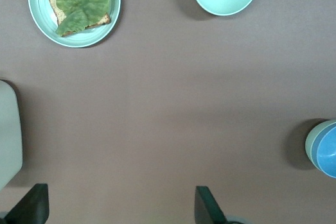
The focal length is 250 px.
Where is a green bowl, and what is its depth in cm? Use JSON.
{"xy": [310, 142], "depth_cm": 58.7}
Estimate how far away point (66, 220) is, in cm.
69.1
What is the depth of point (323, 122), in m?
0.607
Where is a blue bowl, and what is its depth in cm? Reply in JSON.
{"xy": [331, 153], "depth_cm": 60.2}
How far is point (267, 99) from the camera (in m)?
0.599
